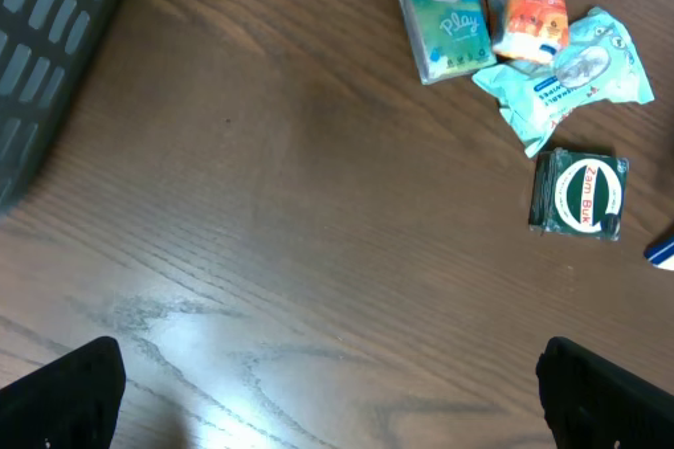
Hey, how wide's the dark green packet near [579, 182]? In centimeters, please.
Roughly 6.5 cm.

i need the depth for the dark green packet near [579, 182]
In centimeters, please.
32.2 cm from the camera.

